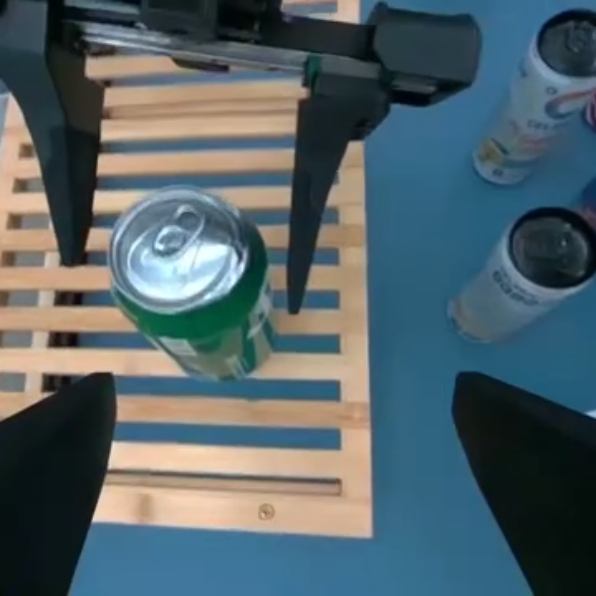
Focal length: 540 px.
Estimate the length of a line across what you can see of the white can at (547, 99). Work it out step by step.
Actual span ≈ 5.0 cm
Edge pixels: (517, 75), (570, 118)
Span in pixels = √((570 - 517)² + (118 - 75)²) = 68 px
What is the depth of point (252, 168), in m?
0.351
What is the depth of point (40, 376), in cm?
32.9
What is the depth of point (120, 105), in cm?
37.8
